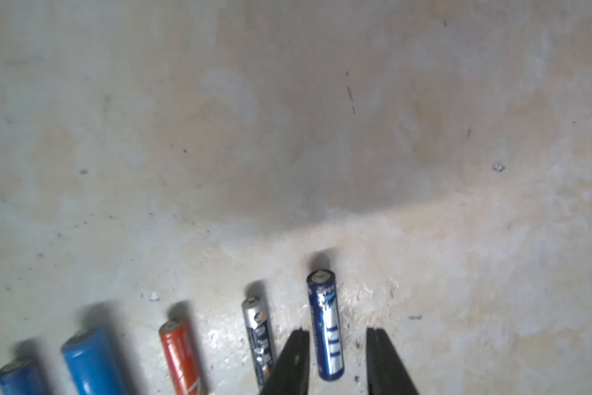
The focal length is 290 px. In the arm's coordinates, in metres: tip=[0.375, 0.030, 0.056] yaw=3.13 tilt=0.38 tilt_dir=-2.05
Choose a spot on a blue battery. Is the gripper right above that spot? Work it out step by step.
Blue battery: pixel (86, 351)
Going straight down, the gripper lands at: (313, 296)
Error right in the image ≈ -0.090 m
Error up in the image ≈ -0.013 m
Image right, in the arm's axes = (cos(yaw), sin(yaw)) = (cos(3.13), sin(3.13)) = (-1.000, 0.012)
Image up, in the arm's axes = (-sin(yaw), cos(yaw)) = (-0.012, -1.000)
Move = error right * image right + error up * image up = -0.090 * (-1.000, 0.012) + (-0.013) * (-0.012, -1.000) = (0.090, 0.012) m
New position = tip + move = (0.375, 0.030) + (0.090, 0.012) = (0.465, 0.042) m
Distance to move = sqrt(0.090^2 + 0.012^2) = 0.091 m
Lined up (within 0.02 m)? 0.091 >= 0.02, so no
